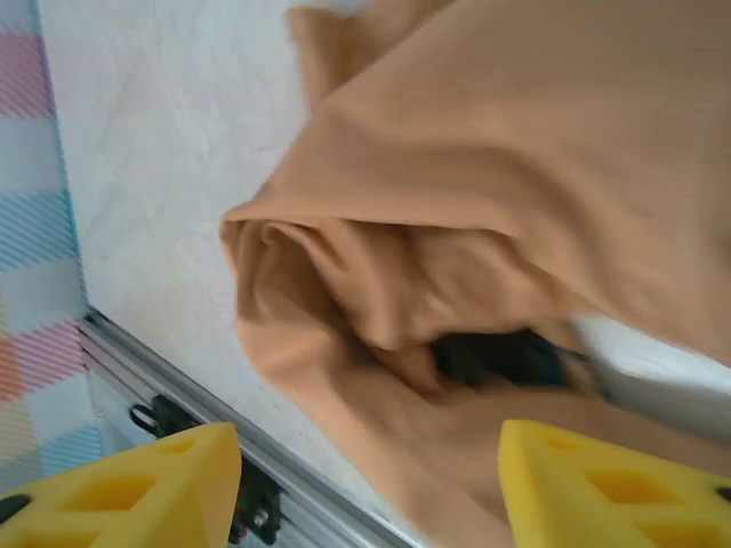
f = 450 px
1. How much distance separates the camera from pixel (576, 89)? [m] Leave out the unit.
0.152
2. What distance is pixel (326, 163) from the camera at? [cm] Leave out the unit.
16.6
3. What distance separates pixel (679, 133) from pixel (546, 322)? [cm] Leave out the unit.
7.8
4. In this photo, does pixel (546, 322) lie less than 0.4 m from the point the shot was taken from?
Yes
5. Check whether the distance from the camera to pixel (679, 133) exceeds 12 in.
No
